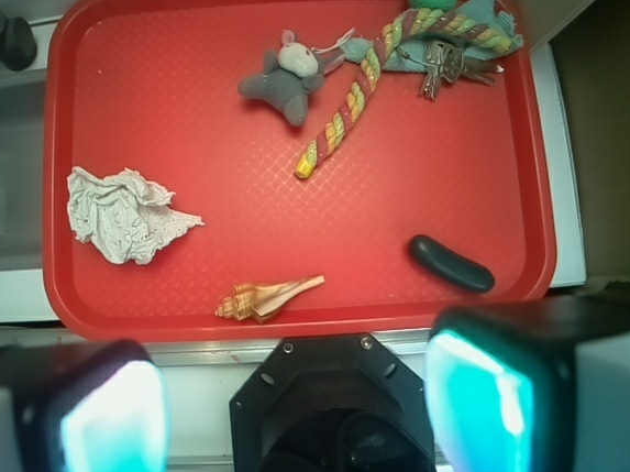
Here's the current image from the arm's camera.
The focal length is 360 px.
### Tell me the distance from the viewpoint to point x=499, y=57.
About 312 millimetres from the camera.

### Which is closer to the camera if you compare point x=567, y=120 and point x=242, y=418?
It looks like point x=242, y=418 is nearer.

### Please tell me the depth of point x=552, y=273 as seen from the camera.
The depth is 298 millimetres.

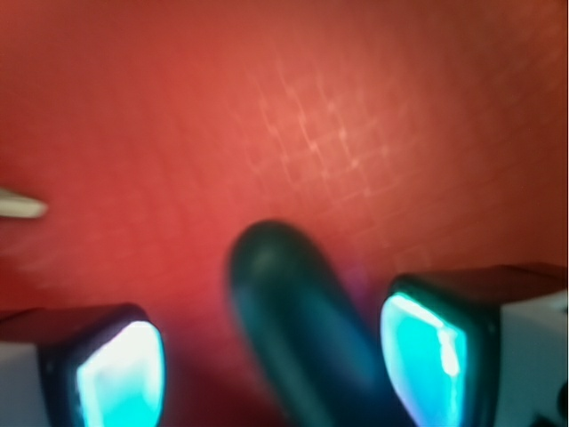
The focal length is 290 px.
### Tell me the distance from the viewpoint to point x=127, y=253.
About 91 millimetres from the camera.

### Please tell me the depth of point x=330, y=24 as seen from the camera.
The depth is 88 millimetres.

